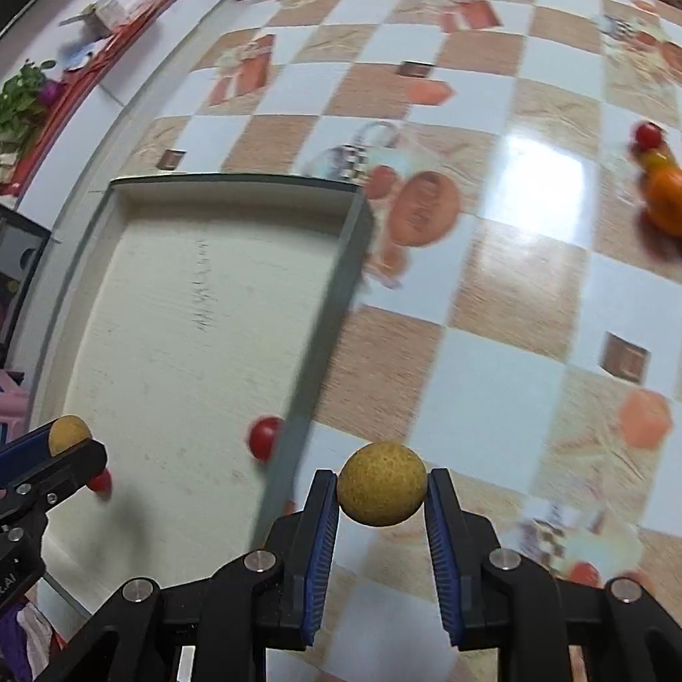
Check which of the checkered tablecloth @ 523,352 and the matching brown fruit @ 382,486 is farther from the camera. The checkered tablecloth.
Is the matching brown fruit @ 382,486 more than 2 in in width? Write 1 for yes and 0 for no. 0
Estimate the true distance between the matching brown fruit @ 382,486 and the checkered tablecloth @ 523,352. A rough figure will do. 12 cm.
